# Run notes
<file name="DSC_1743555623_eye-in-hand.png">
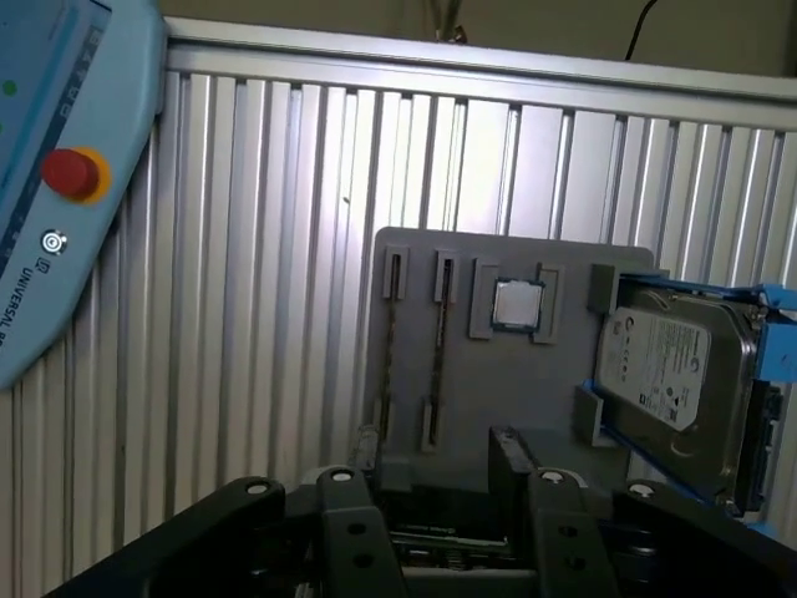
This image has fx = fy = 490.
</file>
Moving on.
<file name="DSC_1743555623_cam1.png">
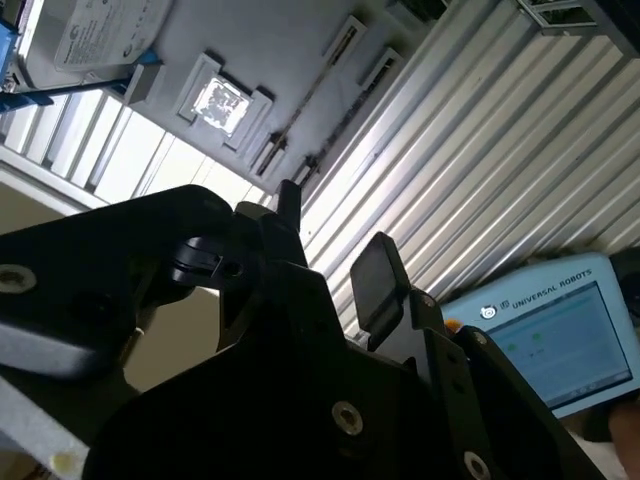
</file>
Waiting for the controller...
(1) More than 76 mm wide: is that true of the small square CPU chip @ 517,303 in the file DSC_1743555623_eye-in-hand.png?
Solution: No
